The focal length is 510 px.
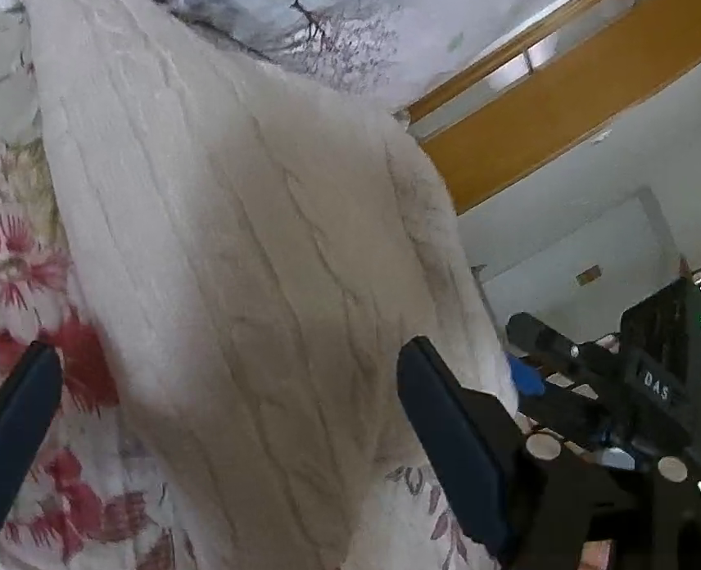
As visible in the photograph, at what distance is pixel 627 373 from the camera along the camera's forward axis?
232mm

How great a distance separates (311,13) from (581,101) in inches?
61.95

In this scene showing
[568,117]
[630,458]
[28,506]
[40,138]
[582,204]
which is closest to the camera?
[28,506]

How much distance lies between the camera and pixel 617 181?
10.747 feet

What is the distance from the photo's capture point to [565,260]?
4.082 meters

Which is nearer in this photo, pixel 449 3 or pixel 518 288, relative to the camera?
pixel 449 3

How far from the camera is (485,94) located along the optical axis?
5.559 ft

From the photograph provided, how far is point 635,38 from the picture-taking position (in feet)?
4.615

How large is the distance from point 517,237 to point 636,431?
3473 millimetres

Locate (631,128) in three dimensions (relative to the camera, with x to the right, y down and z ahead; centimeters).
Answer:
(186.6, -89.2, 276.8)

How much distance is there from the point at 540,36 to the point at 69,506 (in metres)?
0.891

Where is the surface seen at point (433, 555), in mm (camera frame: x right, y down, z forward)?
(56, 156, 260)

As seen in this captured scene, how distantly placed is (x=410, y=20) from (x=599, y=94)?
150.0 centimetres

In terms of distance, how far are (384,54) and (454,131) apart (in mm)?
1502

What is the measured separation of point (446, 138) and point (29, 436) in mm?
1858

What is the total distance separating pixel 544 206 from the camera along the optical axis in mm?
3284

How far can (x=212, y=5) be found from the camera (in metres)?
0.261

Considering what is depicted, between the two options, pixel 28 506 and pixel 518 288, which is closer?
pixel 28 506

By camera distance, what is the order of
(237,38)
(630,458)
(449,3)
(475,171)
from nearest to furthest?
(630,458) → (237,38) → (449,3) → (475,171)

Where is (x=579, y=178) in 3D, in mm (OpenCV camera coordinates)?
(1566, -639, 3084)

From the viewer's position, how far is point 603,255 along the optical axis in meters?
3.941

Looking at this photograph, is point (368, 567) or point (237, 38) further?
point (237, 38)

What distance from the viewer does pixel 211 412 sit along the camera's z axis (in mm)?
125
